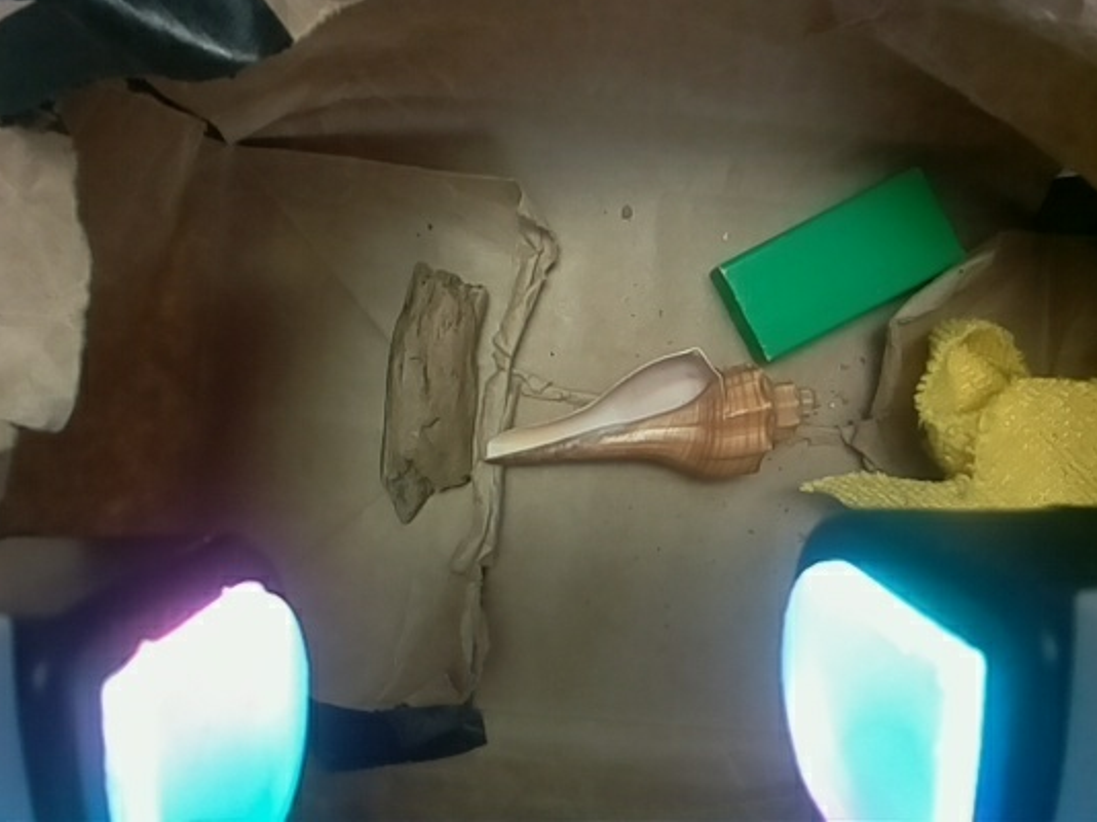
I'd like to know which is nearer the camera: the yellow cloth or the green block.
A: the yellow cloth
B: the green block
A
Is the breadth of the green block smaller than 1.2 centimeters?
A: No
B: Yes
A
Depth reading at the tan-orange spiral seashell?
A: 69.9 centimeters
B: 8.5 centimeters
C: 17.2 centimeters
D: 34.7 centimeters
C
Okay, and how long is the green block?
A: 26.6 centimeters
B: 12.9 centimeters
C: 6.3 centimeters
C
